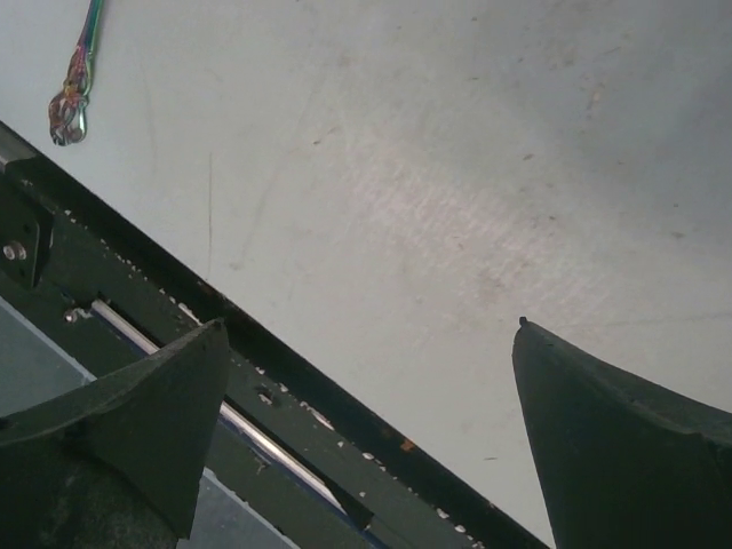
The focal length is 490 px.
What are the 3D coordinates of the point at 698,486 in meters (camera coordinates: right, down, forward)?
(0.044, 0.028, 0.064)

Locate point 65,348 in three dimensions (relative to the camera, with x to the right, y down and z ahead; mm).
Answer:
(-222, 55, 366)

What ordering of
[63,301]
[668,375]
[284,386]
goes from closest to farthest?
[668,375]
[284,386]
[63,301]

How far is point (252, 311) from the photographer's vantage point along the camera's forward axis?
279 millimetres

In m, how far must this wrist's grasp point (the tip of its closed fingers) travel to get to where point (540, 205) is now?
0.090

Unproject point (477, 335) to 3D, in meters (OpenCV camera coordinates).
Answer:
(0.051, 0.028, 0.227)

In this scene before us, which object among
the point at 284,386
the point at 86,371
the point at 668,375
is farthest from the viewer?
the point at 86,371

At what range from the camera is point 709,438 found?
0.216 ft

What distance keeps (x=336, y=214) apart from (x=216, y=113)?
75 millimetres

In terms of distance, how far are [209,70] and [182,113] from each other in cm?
2.9

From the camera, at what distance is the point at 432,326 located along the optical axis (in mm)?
235

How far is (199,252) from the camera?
0.910 ft

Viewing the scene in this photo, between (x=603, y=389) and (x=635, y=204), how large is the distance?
111 millimetres

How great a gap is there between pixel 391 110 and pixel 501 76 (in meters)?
0.045

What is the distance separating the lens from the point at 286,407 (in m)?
0.299

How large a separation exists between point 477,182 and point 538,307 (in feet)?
0.195

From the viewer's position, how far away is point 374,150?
0.690 ft

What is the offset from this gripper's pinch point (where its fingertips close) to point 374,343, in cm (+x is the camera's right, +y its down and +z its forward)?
(0.3, 1.8, 10.3)

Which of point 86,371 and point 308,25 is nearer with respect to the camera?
point 308,25

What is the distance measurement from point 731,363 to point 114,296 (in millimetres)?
334

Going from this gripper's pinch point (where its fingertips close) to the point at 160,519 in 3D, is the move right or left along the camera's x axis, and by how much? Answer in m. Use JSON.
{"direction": "left", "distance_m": 0.044}

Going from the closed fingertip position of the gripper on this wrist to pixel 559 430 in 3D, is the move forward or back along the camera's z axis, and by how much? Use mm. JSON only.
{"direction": "back", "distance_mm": 38}

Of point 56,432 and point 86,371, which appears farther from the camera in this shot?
point 86,371

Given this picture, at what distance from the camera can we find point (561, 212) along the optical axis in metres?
0.189

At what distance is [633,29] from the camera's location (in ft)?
0.514

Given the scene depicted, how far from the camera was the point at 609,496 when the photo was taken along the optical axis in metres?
0.088
